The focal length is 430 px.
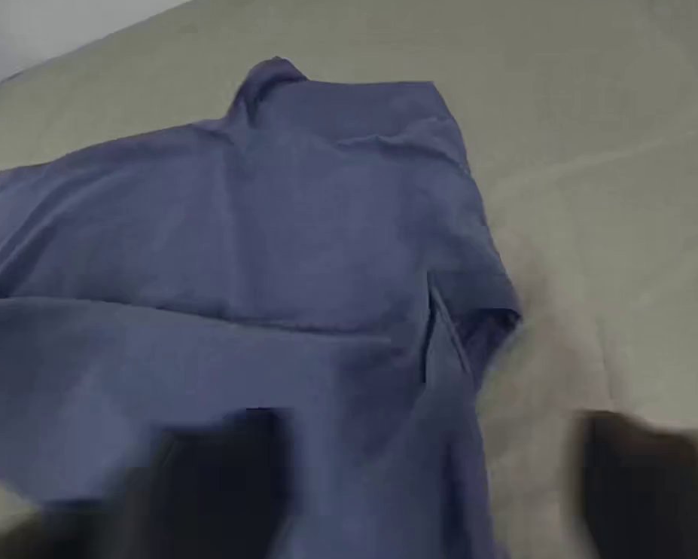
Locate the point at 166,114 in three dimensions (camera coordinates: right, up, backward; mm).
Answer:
(-216, 178, -444)

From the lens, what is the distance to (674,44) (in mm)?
291

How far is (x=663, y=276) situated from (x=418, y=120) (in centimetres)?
19.7

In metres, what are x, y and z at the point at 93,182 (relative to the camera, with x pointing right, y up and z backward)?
(-0.255, 0.085, -0.374)

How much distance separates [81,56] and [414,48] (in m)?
0.90

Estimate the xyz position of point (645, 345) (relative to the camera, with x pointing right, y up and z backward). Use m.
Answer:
(0.149, -0.038, -0.182)

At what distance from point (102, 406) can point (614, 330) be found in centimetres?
30.6

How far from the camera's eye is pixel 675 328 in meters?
0.18

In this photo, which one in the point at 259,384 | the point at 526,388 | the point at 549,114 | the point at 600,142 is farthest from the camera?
the point at 549,114

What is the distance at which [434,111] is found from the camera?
0.30 meters

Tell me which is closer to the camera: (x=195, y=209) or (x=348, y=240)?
(x=348, y=240)

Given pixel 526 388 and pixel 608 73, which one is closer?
pixel 526 388

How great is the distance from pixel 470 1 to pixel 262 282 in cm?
43.4

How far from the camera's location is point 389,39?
41.7 centimetres

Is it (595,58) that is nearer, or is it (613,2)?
(595,58)

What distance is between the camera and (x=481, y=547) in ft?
0.52

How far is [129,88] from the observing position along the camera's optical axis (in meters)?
0.54

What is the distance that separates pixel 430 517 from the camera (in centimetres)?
17.3

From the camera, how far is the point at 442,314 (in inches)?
8.60

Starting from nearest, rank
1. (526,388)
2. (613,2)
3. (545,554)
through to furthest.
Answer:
(545,554), (526,388), (613,2)

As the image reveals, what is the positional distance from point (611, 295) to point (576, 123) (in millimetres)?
148

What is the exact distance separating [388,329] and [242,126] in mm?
224

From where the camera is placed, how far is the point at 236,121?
350mm
